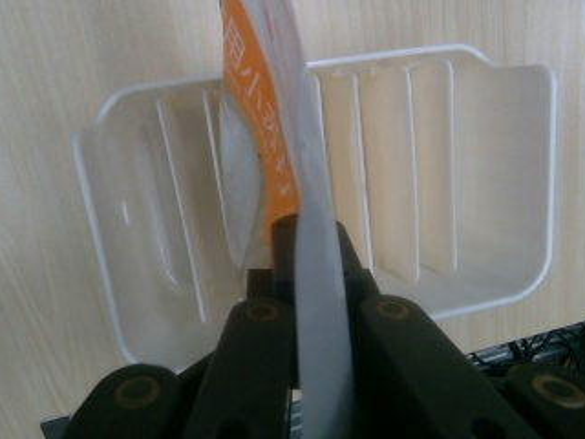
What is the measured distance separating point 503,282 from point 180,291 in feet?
0.69

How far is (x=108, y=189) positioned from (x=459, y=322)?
298 mm

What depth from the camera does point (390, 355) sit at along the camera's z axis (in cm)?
6.3

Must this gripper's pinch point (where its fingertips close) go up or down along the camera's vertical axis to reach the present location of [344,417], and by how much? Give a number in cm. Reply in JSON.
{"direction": "down", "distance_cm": 2.7}

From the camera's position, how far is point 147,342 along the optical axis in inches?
11.25

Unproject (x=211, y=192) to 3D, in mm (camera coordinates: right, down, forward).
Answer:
(-56, -18, 269)

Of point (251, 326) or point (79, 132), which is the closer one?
point (251, 326)

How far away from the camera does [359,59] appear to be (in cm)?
21.7

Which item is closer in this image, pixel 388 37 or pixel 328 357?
pixel 328 357

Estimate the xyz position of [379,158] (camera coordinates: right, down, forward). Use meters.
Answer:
(0.054, -0.039, 0.255)

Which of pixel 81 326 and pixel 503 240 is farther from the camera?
pixel 81 326

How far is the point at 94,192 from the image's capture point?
254 mm

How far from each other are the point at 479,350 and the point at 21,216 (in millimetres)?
377

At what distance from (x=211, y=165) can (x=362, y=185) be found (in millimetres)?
102

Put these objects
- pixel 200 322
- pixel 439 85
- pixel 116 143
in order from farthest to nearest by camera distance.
pixel 200 322 → pixel 116 143 → pixel 439 85

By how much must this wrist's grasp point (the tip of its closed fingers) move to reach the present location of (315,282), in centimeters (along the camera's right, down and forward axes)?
(0.3, 0.6, -3.5)

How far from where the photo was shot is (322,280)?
78 mm

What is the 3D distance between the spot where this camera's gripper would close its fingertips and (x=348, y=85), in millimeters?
167

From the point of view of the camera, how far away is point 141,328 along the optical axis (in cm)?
28.2

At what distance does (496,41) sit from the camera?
11.52 inches

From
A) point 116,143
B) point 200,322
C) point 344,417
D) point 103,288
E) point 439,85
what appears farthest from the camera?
point 200,322

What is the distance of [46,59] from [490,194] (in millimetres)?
279

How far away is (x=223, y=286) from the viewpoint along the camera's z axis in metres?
0.29

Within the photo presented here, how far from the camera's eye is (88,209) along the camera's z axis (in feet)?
0.82

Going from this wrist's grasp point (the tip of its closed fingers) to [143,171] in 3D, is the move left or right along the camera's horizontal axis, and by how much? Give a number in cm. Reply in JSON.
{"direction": "left", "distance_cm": 10.0}

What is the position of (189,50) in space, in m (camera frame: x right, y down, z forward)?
(-0.065, -0.107, 0.246)

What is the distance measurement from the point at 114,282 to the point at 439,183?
0.734 ft
